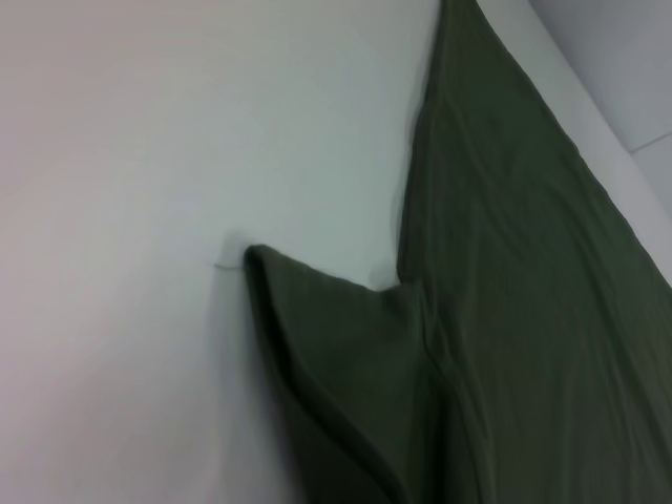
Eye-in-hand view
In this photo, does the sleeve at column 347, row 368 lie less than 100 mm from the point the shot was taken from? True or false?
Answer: false
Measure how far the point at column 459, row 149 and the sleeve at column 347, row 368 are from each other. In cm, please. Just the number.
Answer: 23
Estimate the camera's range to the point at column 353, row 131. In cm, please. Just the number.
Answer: 32
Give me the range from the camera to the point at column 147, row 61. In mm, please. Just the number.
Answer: 220
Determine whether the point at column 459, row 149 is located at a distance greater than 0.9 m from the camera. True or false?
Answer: false
